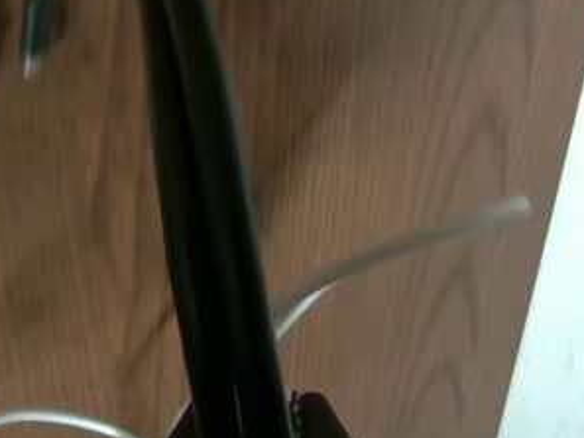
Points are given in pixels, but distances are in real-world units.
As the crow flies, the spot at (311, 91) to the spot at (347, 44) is 3 cm.
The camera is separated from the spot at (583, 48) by 43 cm.
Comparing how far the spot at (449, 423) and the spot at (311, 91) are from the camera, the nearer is the spot at (311, 91).
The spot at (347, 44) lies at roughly 31 cm from the camera.
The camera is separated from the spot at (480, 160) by 41 cm.
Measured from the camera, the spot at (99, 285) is 28 cm away.
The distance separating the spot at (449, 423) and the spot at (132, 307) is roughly 35 cm.
